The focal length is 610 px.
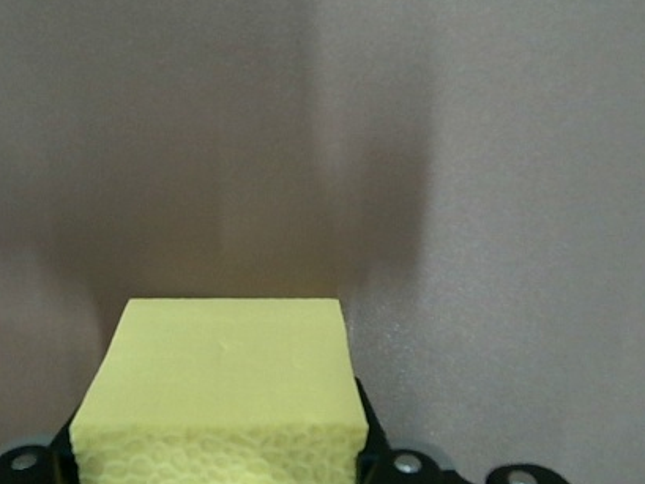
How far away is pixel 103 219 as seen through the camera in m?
0.17

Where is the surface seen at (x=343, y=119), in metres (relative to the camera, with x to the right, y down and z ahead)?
(0.005, -0.033, 0.162)

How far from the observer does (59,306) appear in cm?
17.6

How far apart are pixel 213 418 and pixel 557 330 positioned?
0.11 m

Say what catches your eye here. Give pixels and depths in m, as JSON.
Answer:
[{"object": "yellow block", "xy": [219, 435], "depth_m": 0.121}]

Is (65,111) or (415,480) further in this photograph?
(65,111)

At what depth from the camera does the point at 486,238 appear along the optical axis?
0.569ft

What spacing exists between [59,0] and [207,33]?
4.0 cm

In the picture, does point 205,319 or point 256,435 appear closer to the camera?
point 256,435

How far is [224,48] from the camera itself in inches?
6.10

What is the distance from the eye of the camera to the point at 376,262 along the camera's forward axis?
0.17 meters

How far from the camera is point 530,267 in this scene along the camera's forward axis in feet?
0.58

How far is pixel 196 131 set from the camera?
16.1 cm

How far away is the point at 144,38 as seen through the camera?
6.04 inches

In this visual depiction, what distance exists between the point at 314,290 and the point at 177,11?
0.09 meters

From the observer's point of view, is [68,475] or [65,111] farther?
[65,111]

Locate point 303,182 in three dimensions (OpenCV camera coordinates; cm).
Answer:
(-0.5, -1.7, 16.7)

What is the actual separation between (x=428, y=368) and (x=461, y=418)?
0.064ft
